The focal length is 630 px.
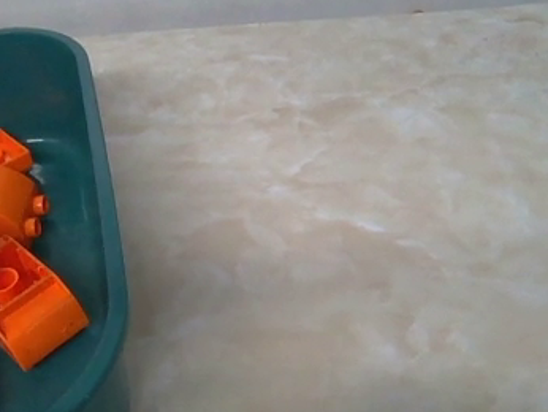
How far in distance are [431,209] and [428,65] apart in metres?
0.136

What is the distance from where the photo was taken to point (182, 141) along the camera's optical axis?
35.3 centimetres

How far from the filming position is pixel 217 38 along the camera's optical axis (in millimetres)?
441

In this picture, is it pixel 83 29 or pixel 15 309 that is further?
pixel 83 29

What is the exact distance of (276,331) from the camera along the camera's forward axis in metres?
0.252

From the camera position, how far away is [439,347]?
244 millimetres

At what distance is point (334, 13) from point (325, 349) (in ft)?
0.987

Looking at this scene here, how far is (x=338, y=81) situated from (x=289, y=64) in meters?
0.037

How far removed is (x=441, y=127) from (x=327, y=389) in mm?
183

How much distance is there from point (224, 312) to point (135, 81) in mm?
202

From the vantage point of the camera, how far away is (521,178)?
322 mm

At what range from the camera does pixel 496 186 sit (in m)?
0.318

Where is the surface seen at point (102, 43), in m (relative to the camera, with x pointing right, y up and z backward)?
(-0.121, 0.114, -0.444)

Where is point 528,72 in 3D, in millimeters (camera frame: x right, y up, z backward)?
(155, 81, -399)

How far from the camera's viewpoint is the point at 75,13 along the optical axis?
455mm

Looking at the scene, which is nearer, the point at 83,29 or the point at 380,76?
the point at 380,76

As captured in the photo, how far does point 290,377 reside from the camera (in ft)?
0.771

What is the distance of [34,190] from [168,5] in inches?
8.39

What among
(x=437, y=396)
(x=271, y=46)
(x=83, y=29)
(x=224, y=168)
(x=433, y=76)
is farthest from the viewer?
(x=83, y=29)

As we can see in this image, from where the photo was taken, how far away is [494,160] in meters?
0.333

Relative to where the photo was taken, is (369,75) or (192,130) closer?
(192,130)

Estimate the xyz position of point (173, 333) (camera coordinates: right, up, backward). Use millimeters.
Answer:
(-41, -53, -252)

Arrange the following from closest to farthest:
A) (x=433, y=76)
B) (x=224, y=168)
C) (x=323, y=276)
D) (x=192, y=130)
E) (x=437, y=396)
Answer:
(x=437, y=396), (x=323, y=276), (x=224, y=168), (x=192, y=130), (x=433, y=76)
